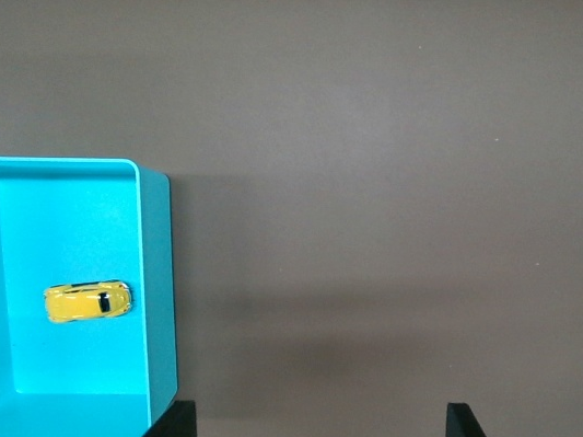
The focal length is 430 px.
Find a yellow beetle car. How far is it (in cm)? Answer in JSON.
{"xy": [107, 299], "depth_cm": 53.3}
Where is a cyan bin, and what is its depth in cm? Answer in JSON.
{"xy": [80, 220], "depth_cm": 55.1}
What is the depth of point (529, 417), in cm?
59.9
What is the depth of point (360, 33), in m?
0.530
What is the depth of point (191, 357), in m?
0.578
